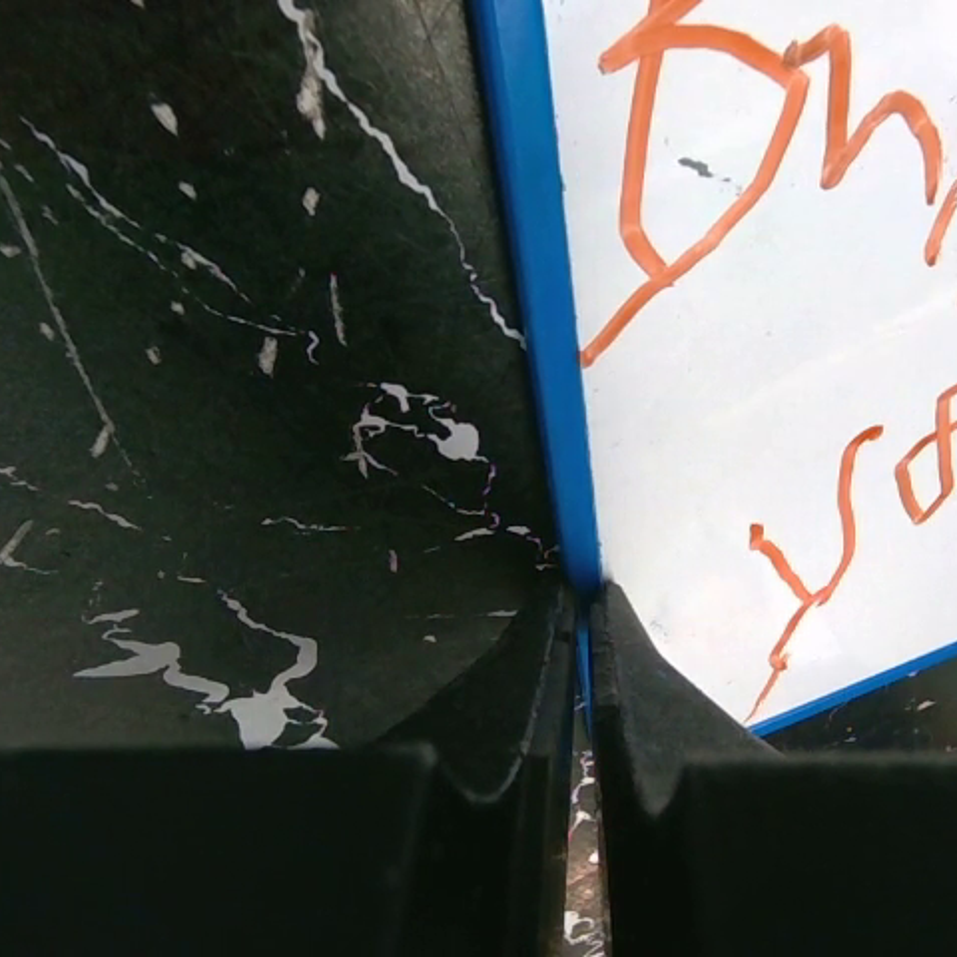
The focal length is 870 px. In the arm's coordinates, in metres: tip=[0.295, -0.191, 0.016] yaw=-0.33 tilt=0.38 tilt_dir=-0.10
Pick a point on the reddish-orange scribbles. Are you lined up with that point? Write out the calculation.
Reddish-orange scribbles: pixel (774, 152)
Going straight down, the gripper lands at: (578, 587)
Offset right in the picture ≈ 0.025 m
Offset up in the picture ≈ 0.074 m
Picture right, in the arm's axes = (cos(yaw), sin(yaw)) = (cos(-0.33), sin(-0.33)) = (0.946, -0.324)
Picture up, in the arm's axes = (-sin(yaw), cos(yaw)) = (0.324, 0.946)
Move = offset right * picture right + offset up * picture up = 0.025 * (0.946, -0.324) + 0.074 * (0.324, 0.946) = (0.048, 0.062) m
New position = tip + move = (0.295, -0.191) + (0.048, 0.062) = (0.343, -0.129) m
Length of the move = sqrt(0.048^2 + 0.062^2) = 0.078 m
Lined up (within 0.02 m)? 0.078 >= 0.02, so no
